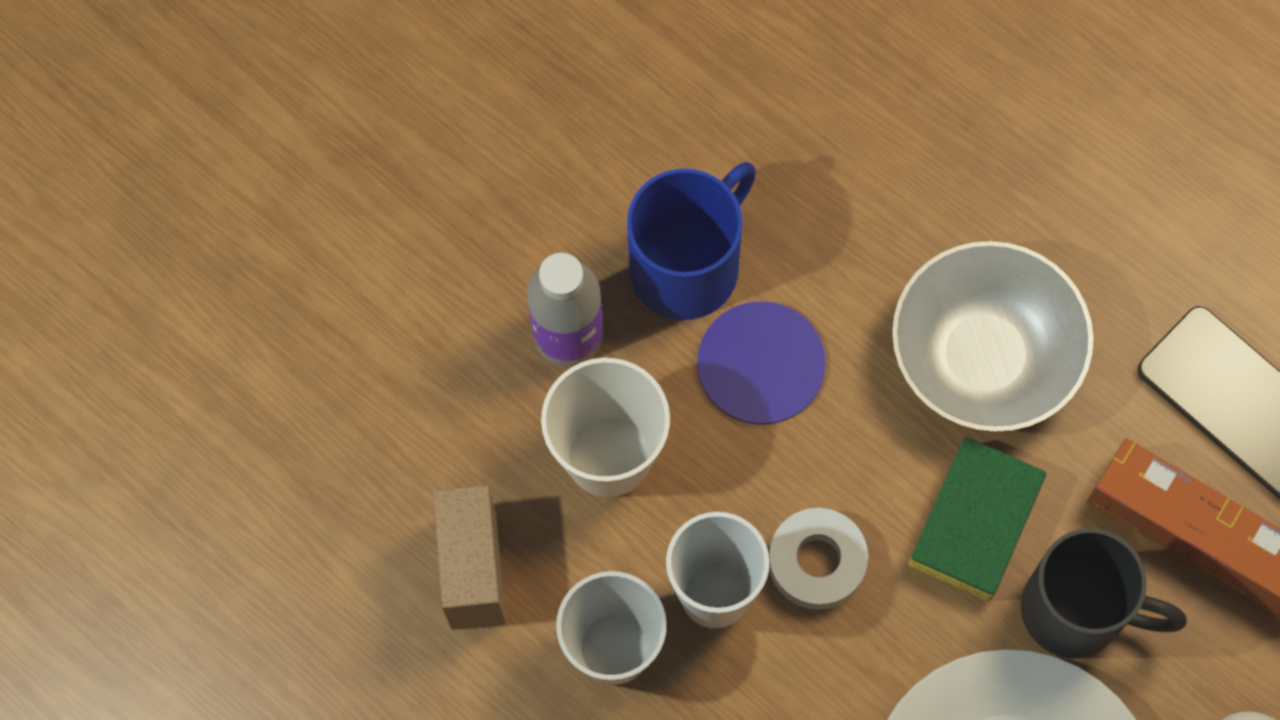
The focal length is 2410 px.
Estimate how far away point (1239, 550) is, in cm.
169.0
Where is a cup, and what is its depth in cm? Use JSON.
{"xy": [606, 424], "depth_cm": 176.2}
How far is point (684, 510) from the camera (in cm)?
174.5
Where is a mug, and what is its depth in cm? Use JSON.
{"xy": [1090, 595], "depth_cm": 171.8}
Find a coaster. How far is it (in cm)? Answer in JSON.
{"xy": [761, 362], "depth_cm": 177.5}
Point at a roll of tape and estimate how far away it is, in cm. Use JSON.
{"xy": [830, 533], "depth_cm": 171.9}
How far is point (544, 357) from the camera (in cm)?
178.0
